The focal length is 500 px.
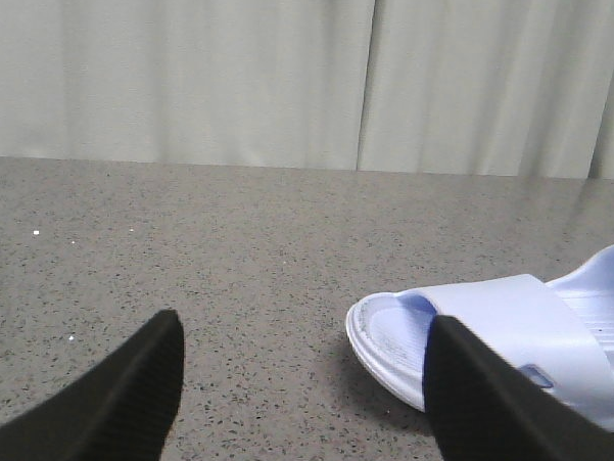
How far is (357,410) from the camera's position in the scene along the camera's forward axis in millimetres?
279

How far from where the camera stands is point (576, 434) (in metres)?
0.07

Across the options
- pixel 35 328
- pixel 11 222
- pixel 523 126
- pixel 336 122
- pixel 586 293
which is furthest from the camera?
pixel 523 126

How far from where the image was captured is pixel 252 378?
11.44 inches

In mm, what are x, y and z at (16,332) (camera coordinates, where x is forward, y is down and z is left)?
(302, 59, 170)

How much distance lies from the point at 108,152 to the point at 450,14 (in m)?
0.46

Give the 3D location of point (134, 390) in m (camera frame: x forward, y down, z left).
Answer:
(0.084, 0.026, 0.028)

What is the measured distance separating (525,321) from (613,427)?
0.244 ft

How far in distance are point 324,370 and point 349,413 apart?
34 mm

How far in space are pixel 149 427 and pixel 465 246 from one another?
43.6 centimetres

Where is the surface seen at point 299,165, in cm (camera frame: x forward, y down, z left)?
(65.2, -8.5, 0.9)

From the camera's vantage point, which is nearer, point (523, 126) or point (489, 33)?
point (489, 33)

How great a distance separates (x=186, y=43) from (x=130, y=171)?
16.2 cm

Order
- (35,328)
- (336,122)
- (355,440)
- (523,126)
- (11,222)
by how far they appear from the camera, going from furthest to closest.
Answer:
(523,126) → (336,122) → (11,222) → (35,328) → (355,440)

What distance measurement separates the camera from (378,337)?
288 millimetres

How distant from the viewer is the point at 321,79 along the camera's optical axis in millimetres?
622

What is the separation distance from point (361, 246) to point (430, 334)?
1.147ft

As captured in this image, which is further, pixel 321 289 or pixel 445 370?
pixel 321 289

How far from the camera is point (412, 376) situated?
257 mm

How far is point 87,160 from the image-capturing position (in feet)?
1.89

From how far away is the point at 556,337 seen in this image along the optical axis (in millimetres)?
268

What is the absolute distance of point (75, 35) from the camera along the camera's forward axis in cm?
51.6

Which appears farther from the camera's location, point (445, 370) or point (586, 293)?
point (586, 293)
